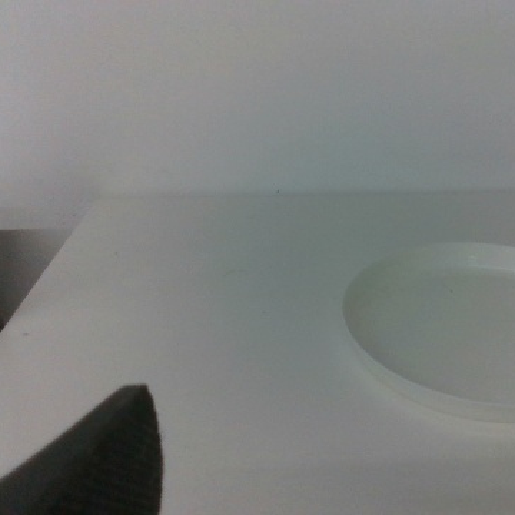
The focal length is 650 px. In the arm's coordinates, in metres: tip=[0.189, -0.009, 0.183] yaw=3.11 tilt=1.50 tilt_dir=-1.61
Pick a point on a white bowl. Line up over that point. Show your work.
White bowl: pixel (491, 325)
Where the gripper would land: below the image
Error right in the image: about 0.098 m
Error up in the image: about 0.264 m
Image right, in the arm's axes = (cos(yaw), sin(yaw)) = (cos(3.11), sin(3.11)) = (-1.000, 0.032)
Image up, in the arm's axes = (-sin(yaw), cos(yaw)) = (-0.032, -1.000)
Move = error right * image right + error up * image up = 0.098 * (-1.000, 0.032) + 0.264 * (-0.032, -1.000) = (-0.106, -0.261) m
Target = tip + move = (0.189, -0.009) + (-0.106, -0.261) = (0.083, -0.270) m
Length of the move = sqrt((-0.106)^2 + (-0.261)^2) = 0.282 m
Already lined up (within 0.02 m)? 0.282 >= 0.02, so no
